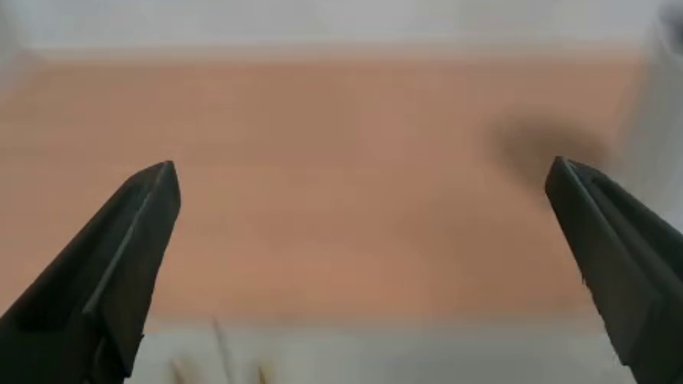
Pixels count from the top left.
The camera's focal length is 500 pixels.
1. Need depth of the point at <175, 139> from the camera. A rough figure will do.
Approximately 606 millimeters
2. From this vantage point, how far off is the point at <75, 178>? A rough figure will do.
Approximately 543 millimeters
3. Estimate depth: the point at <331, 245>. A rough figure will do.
Approximately 463 millimeters
